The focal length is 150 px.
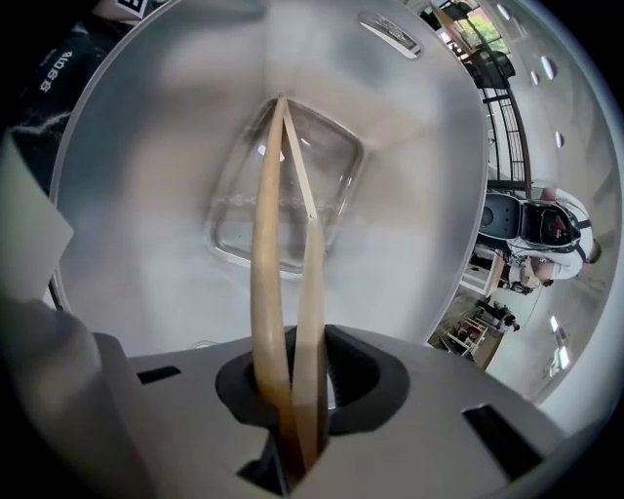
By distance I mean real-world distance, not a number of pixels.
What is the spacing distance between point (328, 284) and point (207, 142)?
36.0 cm

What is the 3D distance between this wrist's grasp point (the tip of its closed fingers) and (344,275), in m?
0.21

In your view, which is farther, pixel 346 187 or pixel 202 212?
pixel 346 187

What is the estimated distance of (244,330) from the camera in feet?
1.03

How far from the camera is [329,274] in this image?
315 millimetres

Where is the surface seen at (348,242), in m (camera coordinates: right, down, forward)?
(0.070, -0.018, 0.296)

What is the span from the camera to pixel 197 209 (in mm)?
206

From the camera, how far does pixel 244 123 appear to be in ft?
0.62

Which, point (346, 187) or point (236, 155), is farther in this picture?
point (346, 187)

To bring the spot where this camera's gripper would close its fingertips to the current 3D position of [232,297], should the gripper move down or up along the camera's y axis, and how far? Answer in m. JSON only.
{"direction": "down", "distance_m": 0.049}

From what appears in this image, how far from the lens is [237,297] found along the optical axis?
29.1 centimetres

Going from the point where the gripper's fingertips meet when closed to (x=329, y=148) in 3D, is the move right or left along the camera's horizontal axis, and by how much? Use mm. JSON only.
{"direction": "right", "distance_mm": 35}

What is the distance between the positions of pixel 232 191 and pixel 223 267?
142 millimetres

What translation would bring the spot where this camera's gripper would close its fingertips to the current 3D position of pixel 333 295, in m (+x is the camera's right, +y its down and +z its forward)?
(0.051, 0.048, 0.214)

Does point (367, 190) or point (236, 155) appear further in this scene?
point (367, 190)

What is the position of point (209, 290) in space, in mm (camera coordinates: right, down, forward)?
(-225, 85, 271)

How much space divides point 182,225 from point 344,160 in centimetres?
32.4

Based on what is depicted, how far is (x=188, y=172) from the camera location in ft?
0.61

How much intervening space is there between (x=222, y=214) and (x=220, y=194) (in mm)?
34

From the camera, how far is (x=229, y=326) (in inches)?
11.91

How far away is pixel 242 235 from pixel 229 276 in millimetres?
97

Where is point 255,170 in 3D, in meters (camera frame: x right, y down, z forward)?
(-0.097, -0.135, 0.217)

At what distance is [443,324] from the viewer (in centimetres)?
250.1

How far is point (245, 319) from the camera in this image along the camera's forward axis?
309 millimetres

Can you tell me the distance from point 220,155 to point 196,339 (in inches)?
16.70
